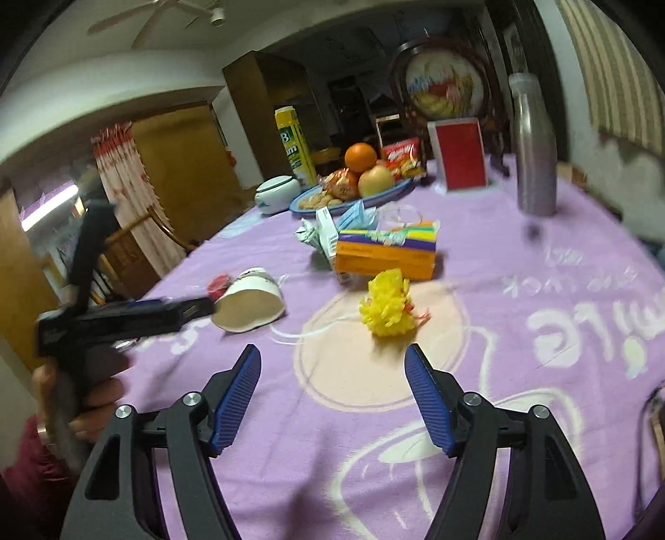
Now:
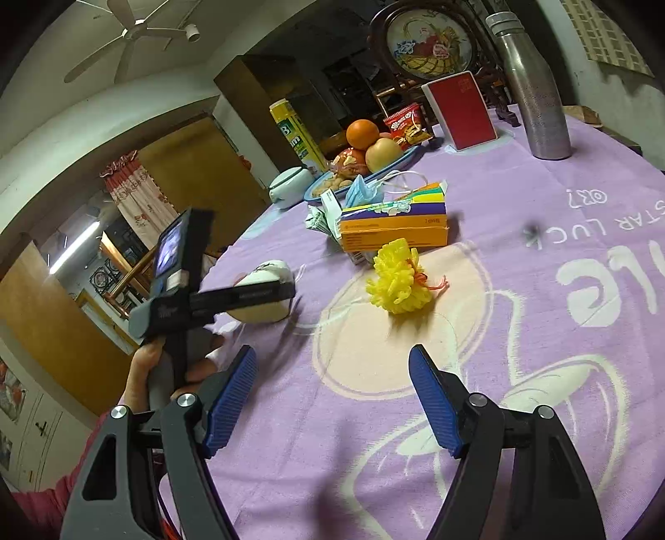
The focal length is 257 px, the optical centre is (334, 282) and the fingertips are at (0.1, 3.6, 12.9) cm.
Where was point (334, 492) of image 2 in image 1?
[321, 495]
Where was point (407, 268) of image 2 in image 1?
[400, 296]
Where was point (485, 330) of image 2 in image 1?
[460, 359]
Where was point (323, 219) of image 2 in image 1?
[317, 234]
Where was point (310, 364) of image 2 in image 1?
[292, 372]
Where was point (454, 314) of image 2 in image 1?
[434, 343]
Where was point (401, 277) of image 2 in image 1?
[395, 303]
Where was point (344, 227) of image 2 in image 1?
[340, 248]
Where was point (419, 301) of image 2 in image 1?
[405, 327]
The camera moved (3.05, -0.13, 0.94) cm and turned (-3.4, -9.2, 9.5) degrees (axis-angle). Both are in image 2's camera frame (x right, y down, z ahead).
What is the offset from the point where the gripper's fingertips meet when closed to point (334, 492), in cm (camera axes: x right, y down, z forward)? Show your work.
In image 1: (321, 495)
Lens distortion: too large to triangulate
Depth ≈ 11.3 cm
Right of the camera ≈ 0.0 cm
Down from the camera ≈ 12.3 cm
From the fingertips = (right, down, depth) - fingertips = (0.0, 12.3, 11.3) - (0.1, 3.6, 12.9) = (-0.1, 8.7, -1.6) cm
If I closed now, would that point be between the fingertips? no
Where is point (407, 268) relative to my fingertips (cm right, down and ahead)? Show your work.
In image 1: (400, 296)
Lens distortion: small
Corrected for the turn = (400, 296) rotated by (3.4, 9.2, -9.5) degrees = (446, 266)
Disparity in x = 446 - 407 = 39 px
Pixels from centre = 446 - 334 = 112 px
Depth = (focal length * move right - pixels from centre * move ahead) / disparity = (257 * 3.05 - 112 * 0.94) / 39 = (783.85 - 105.28) / 39 = 678.57 / 39 = 17.4 cm
Right of the camera ≈ 5.1 cm
Down from the camera ≈ -1.0 cm
From the fingertips = (right, down, depth) - fingertips = (5.1, -1.0, 17.4) - (0.1, 3.6, 12.9) = (5.0, -4.6, 4.5) cm
If I closed now, would that point be between the fingertips? no
